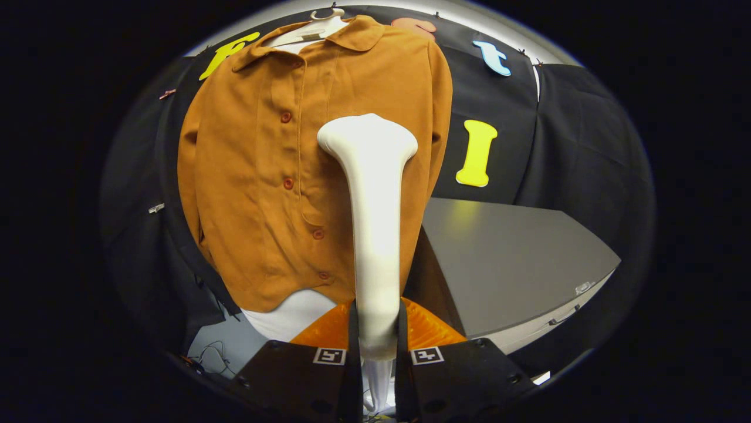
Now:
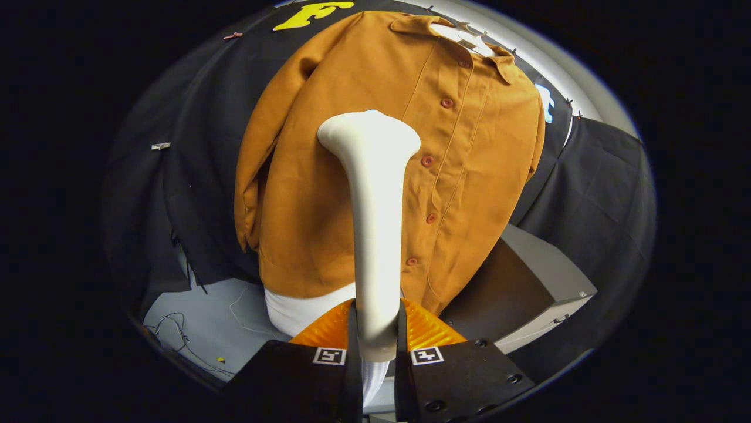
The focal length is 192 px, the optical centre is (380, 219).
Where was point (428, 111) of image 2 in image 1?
[273, 135]
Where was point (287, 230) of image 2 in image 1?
[228, 264]
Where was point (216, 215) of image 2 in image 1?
hidden
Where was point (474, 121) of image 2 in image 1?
[322, 118]
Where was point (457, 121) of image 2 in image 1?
[299, 131]
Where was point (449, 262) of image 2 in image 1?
hidden
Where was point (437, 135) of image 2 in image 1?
[287, 153]
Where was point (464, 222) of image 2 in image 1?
hidden
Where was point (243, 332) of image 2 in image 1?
hidden
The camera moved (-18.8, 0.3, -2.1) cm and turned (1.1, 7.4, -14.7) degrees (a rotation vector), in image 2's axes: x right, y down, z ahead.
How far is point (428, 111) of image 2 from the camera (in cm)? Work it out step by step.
In image 1: (273, 135)
Lens distortion: too large to triangulate
Depth ≈ 20.2 cm
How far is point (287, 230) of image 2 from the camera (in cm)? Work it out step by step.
In image 1: (228, 264)
Lens distortion: too large to triangulate
Depth ≈ 23.3 cm
